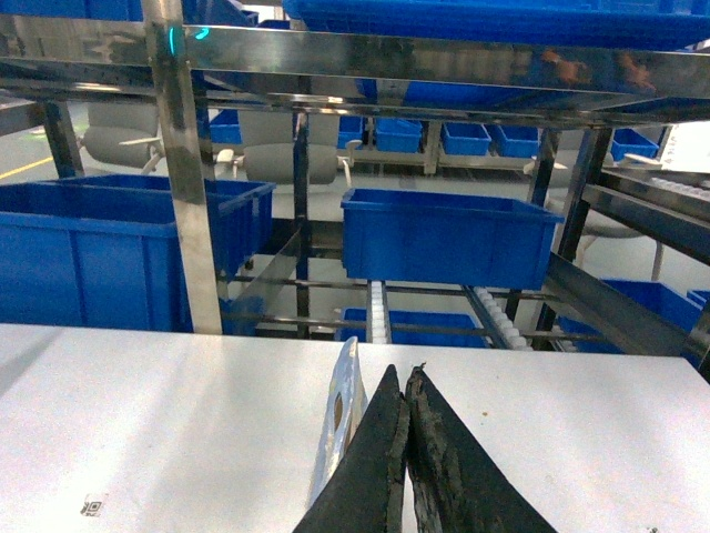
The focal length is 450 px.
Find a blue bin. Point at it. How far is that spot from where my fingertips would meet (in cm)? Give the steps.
Where the fingertips would meet: at (403, 376), depth ≈ 10.1 cm
Blue bin: at (381, 244), depth ≈ 92.9 cm
Ahead = object depth - fingertip depth = 92.9 - 10.1 = 82.8 cm
Right of the fingertips ≈ 2.7 cm
Down from the fingertips ≈ -8.6 cm
Straight-line distance = √(ahead² + right² + down²) = √(82.8² + 2.7² + (-8.6)²) = 83.3 cm
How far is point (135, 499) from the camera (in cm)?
37.3
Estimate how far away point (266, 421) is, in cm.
45.5
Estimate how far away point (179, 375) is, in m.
0.51
